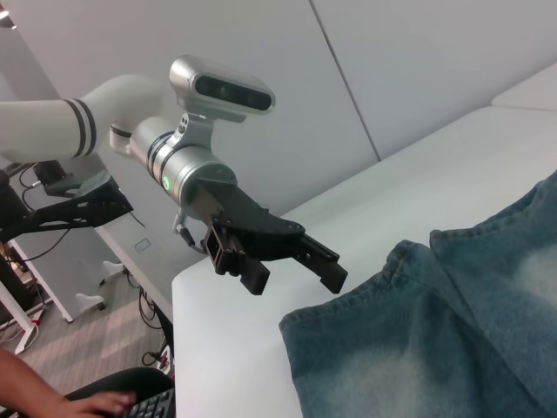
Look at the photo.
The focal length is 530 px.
How far is pixel 295,393 to the leg hem at 348,305 in mm?
Answer:
Approx. 101 millimetres
Find the depth of pixel 252,366. Measure in mm.
Answer:
Approx. 513 millimetres
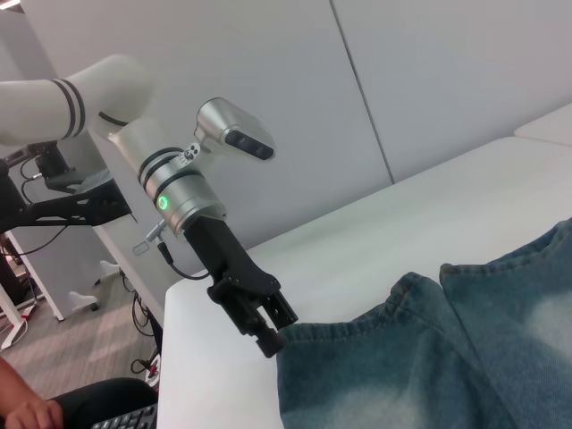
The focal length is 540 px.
How far is the floor at 80,336 to pixel 119,345 in mm?
Answer:
Approx. 406 millimetres
Find the depth of the floor at 80,336. Measure in mm.
Answer:
Approx. 2737 millimetres
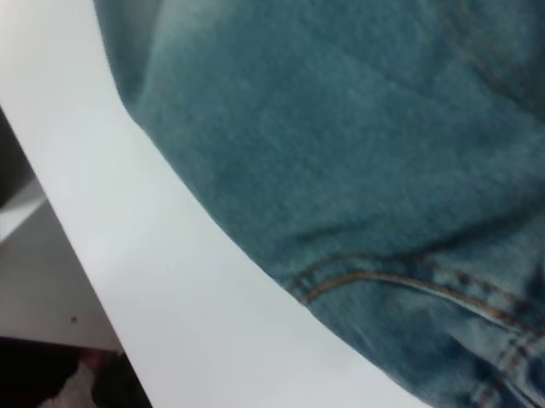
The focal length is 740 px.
How far is pixel 56,35 to pixel 23,216 in mm?
Answer:
Approx. 306 millimetres
Find the depth of the shorts at 405,124. Measure in mm.
Answer:
Approx. 287 millimetres
